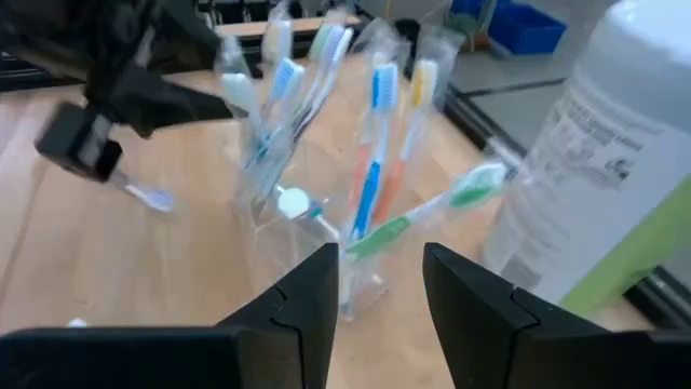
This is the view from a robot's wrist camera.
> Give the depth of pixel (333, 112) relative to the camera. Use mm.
483
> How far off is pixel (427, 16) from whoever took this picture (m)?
3.058
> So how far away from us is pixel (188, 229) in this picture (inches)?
12.9
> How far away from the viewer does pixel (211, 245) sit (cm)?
31.7
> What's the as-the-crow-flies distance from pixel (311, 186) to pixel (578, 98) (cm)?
25.5
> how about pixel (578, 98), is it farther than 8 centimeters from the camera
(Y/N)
Y
